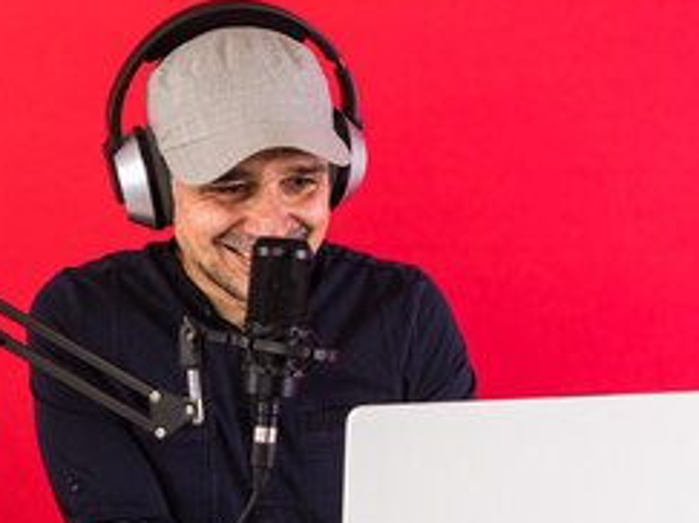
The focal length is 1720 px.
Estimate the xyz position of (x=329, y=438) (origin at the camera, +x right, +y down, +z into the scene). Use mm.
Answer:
(-24, 213, 2066)

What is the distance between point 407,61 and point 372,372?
977mm

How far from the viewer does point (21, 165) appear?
2893 mm

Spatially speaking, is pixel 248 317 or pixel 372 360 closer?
pixel 248 317

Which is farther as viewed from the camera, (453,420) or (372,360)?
(372,360)

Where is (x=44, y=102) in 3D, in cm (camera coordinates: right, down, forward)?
(-52, -27, 289)

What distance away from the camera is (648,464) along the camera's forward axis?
4.22ft

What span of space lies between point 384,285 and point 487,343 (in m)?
0.85

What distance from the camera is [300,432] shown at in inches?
80.8

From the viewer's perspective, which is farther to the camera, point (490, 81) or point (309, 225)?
point (490, 81)

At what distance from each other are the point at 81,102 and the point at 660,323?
1.07 m

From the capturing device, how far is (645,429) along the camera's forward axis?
128 cm

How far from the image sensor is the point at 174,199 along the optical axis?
6.59ft

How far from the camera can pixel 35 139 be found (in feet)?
9.50

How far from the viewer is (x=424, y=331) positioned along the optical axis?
2.17 metres

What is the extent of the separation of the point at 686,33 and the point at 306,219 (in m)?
1.27

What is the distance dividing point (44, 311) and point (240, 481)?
325mm

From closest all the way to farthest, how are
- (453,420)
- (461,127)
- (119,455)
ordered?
(453,420)
(119,455)
(461,127)

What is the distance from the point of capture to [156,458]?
6.44ft

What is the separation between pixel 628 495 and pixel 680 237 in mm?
1818

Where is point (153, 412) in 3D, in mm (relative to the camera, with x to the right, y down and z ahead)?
(-155, 120, 1357)

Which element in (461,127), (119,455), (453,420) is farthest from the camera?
(461,127)

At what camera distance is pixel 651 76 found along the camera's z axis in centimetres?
303
